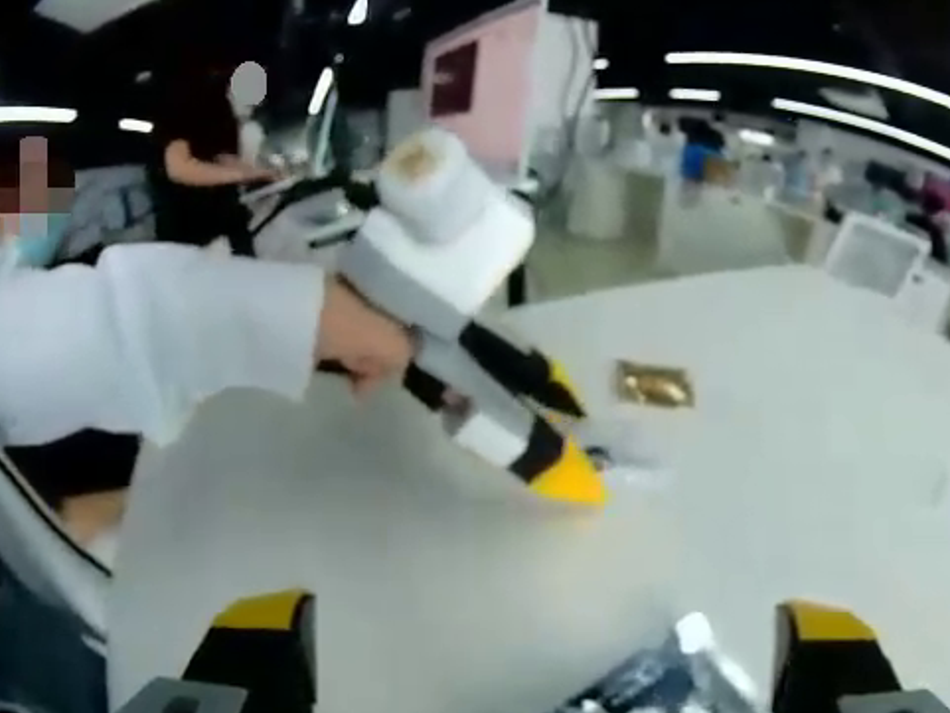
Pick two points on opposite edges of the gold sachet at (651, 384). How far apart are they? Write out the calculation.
Physical size ≈ 6.9 cm
Edge pixels: (613, 379), (693, 391)
Size in the image = sqrt((693 - 613)^2 + (391 - 379)^2) = 81 px
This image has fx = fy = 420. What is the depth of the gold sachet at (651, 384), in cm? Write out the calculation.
Distance from the camera = focal length * physical size / size in the image = 420 * 6.9 / 81 = 35.8 cm
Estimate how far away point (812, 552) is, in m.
0.20
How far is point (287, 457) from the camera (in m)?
0.26
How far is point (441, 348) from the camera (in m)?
0.18
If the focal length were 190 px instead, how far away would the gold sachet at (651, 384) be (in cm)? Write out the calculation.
Distance from the camera = focal length * physical size / size in the image = 190 * 6.9 / 81 = 16.2 cm
